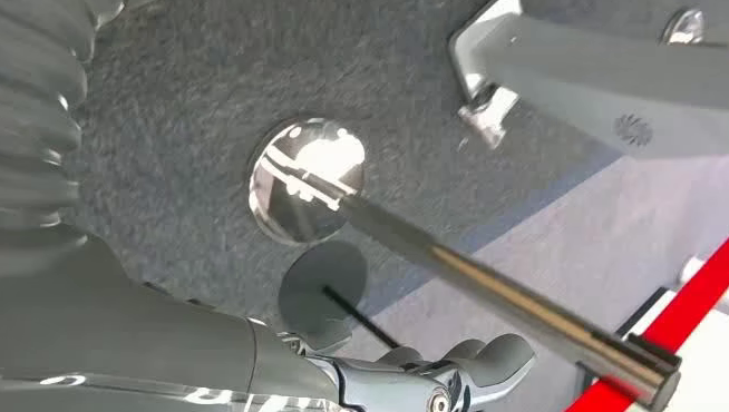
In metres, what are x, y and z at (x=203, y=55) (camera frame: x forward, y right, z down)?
(0.968, -0.311, -0.292)

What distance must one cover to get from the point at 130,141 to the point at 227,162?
19.6cm

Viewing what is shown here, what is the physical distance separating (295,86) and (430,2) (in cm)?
45.3

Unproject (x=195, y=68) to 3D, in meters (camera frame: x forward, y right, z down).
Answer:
(0.968, -0.326, -0.266)

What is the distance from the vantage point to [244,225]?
3.740ft

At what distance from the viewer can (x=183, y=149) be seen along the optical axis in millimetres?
1003

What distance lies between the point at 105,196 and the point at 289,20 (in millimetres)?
514

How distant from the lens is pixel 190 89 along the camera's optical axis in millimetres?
972

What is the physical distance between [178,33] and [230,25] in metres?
0.102

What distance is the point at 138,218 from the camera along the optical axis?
3.253 ft

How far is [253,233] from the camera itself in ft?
3.808

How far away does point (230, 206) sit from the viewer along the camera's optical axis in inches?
43.40

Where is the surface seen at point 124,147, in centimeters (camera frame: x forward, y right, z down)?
(93.4, -44.9, -10.8)

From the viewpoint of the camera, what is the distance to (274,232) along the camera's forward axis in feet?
3.848

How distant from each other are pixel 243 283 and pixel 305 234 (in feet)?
0.634

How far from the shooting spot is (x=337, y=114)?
1.201 metres

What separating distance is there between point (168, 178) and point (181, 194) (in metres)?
0.042

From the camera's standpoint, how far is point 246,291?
3.939 feet
